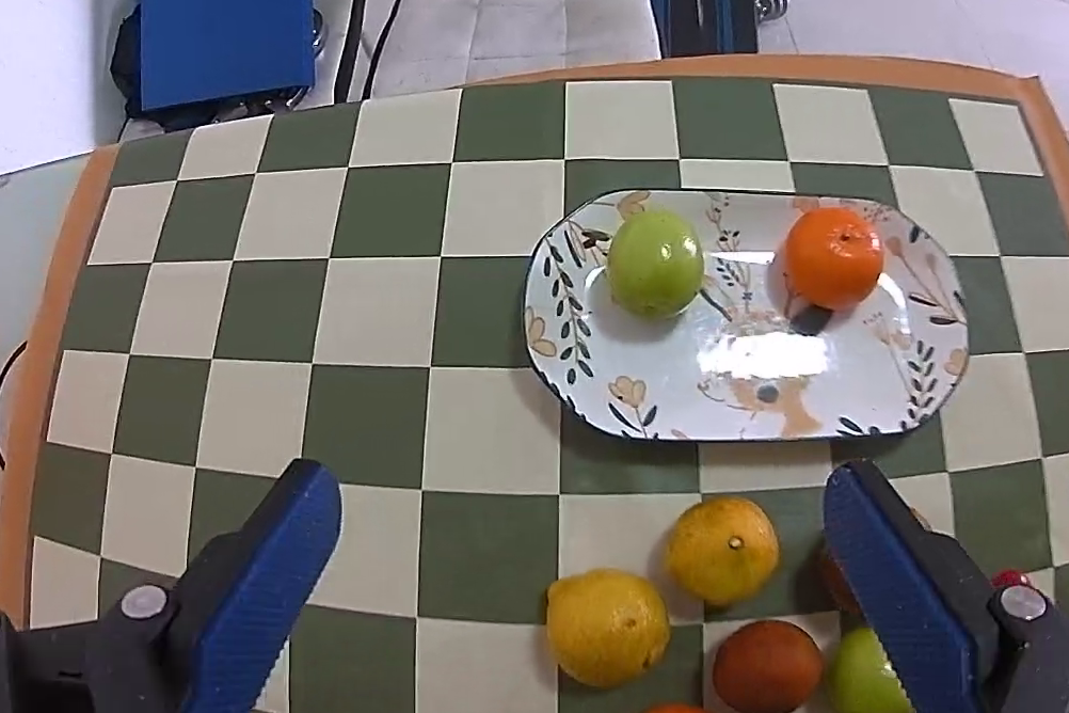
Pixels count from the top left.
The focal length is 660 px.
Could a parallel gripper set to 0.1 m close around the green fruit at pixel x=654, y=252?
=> yes
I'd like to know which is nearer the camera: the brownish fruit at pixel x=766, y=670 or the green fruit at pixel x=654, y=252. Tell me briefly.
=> The brownish fruit, by the look of it.
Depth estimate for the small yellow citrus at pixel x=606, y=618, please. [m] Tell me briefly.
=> 0.281 m, roughly.
